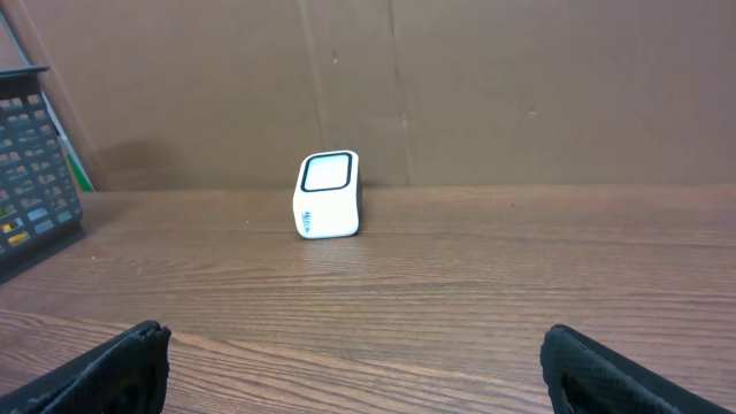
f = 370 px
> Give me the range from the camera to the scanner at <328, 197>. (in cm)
51 cm
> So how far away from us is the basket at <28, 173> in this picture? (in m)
0.56 m
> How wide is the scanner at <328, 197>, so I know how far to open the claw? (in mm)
93 mm
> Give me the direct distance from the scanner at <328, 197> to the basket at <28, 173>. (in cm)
47 cm
